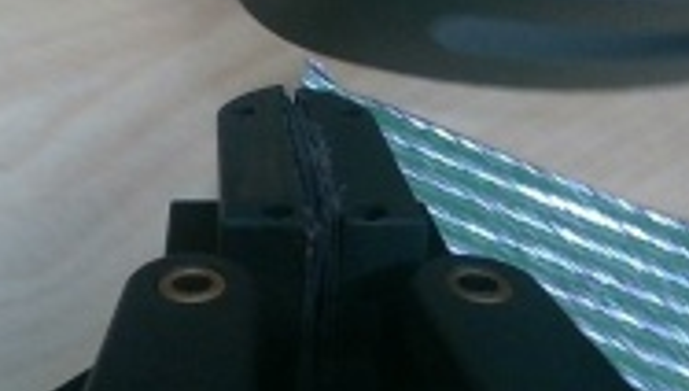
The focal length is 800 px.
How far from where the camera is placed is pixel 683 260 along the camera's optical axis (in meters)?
0.195

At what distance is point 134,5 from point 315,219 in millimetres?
126

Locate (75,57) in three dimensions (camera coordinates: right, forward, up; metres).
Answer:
(-0.063, 0.180, 0.032)

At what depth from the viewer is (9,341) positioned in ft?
0.503

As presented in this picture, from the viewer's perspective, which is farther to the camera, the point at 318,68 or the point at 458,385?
the point at 318,68

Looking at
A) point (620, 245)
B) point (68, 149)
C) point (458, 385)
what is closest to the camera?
point (458, 385)

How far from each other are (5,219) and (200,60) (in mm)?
59

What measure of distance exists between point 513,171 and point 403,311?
0.396 ft

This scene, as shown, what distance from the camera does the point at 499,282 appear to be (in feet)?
0.260

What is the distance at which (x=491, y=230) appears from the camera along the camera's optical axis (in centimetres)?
18.5

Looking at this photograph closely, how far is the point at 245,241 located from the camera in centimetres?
8.0

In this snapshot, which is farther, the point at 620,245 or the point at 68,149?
the point at 620,245

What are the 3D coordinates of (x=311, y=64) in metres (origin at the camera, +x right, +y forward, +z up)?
(-0.008, 0.194, 0.032)

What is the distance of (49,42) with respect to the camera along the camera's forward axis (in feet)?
0.589

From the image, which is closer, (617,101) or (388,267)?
(388,267)

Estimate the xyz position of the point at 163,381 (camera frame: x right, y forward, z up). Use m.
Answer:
(-0.014, 0.062, -0.014)

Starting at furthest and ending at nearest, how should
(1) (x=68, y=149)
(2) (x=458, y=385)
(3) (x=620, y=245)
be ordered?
(3) (x=620, y=245) > (1) (x=68, y=149) > (2) (x=458, y=385)

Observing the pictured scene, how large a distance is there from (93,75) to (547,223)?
0.356 ft

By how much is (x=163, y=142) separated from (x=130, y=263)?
1.16 inches

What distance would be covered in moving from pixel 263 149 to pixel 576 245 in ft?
0.374

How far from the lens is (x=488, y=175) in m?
0.191

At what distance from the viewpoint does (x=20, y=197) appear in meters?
0.165

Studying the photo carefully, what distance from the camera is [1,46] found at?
0.176 m
